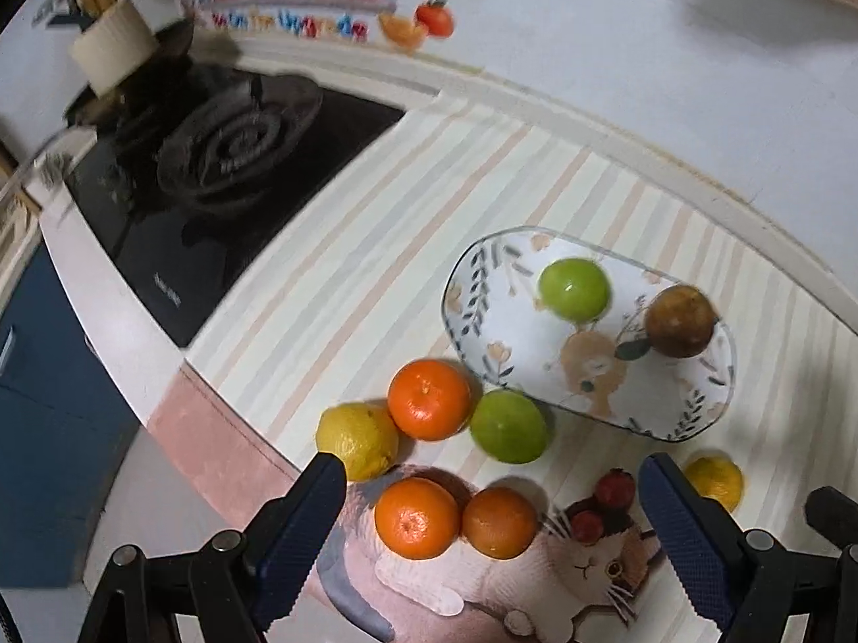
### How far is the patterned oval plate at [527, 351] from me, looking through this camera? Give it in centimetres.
34.8 centimetres

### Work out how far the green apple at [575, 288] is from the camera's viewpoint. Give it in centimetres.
31.8 centimetres

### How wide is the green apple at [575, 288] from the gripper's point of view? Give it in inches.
2.4 inches

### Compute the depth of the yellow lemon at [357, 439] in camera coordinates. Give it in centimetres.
26.5 centimetres

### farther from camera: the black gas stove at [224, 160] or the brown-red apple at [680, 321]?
the black gas stove

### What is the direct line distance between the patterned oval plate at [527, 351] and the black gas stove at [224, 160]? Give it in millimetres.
446 millimetres

